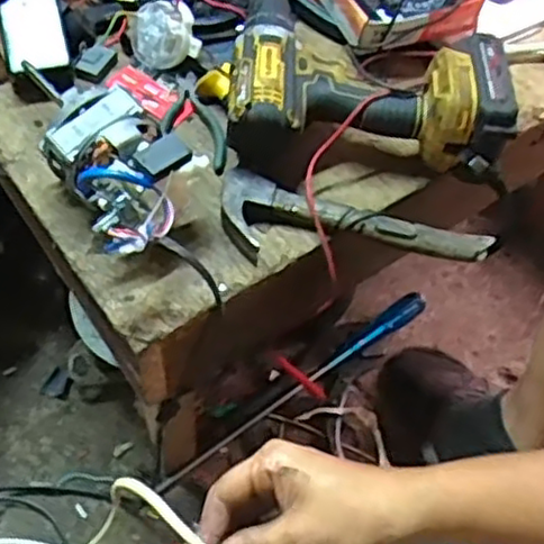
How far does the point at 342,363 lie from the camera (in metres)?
0.89

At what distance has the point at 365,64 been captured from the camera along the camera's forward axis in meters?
0.70

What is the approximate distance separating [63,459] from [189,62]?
43.4 cm

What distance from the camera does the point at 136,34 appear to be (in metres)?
0.69

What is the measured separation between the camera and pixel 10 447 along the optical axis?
82.6 cm

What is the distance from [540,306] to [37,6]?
0.68 m

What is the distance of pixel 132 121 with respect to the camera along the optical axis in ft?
1.79

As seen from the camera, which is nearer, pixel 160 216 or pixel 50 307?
pixel 160 216

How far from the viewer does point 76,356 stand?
83.9 centimetres

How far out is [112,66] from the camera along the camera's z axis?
0.69 metres

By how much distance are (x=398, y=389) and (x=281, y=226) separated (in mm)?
340

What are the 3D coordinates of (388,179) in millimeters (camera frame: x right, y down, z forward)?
(95, -77, 640)

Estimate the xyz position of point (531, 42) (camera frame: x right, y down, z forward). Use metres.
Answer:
(0.245, -0.219, 0.738)

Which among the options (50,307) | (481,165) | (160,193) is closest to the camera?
(160,193)

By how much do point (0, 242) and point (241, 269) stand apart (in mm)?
419

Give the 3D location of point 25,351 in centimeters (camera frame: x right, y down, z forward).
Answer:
(-29.7, 9.4, 92.3)

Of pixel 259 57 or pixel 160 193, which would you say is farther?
pixel 259 57

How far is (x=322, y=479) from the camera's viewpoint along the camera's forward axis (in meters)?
0.45

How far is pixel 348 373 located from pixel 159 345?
0.38 m

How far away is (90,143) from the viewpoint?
54.6 centimetres

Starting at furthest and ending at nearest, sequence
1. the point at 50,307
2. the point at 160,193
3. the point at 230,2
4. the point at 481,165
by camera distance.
the point at 50,307
the point at 230,2
the point at 481,165
the point at 160,193

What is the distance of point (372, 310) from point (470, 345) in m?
0.12
